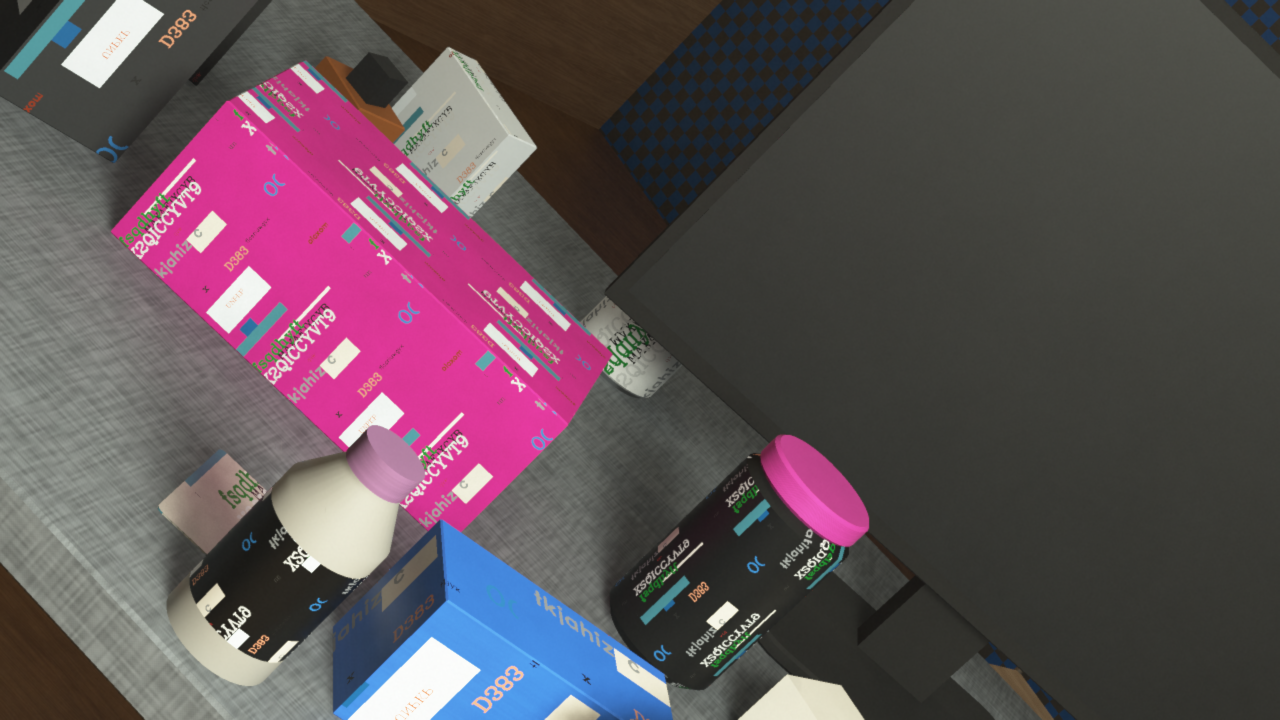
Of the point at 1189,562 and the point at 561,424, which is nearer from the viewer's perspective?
the point at 561,424

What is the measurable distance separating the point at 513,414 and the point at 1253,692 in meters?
0.56

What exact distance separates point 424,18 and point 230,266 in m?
3.57

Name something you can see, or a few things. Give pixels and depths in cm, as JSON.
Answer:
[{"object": "box", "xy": [364, 291], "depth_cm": 122.6}, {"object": "block", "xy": [376, 80], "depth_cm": 154.6}]

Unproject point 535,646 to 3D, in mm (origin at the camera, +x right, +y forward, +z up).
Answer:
(-44, 1065, -120)

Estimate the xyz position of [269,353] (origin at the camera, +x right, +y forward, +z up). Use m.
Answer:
(-0.181, 1.242, 0.003)

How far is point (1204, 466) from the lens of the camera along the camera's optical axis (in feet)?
4.89

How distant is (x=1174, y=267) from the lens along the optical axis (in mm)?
1453

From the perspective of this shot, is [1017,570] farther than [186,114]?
Yes

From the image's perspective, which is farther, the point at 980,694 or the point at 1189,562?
the point at 980,694

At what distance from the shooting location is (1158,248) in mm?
1450

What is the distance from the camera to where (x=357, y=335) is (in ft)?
4.04

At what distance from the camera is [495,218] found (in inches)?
66.31

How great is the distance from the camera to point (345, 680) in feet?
3.50

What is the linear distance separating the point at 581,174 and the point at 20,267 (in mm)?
3803

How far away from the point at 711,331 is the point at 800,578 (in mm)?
228

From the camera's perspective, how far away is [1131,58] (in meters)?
1.42

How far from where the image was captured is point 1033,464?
1.50 m
